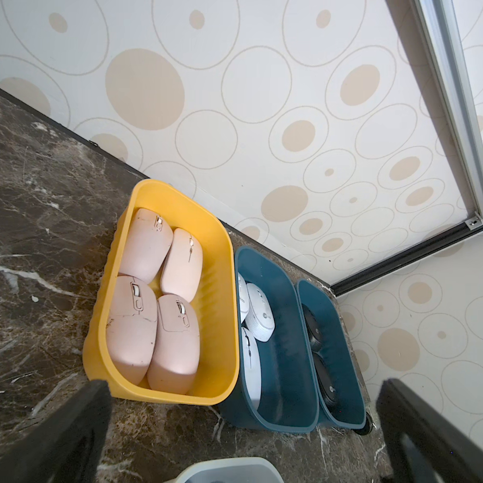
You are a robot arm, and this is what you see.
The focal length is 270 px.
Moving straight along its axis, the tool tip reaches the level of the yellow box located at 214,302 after 24 cm.
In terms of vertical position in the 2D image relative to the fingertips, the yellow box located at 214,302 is further up.
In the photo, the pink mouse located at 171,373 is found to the left of the gripper.
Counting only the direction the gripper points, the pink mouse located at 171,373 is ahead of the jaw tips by 13 cm.
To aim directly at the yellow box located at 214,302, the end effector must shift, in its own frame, down.
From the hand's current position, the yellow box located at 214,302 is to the left.
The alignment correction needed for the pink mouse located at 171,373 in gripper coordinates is 8 cm to the left and 16 cm down.
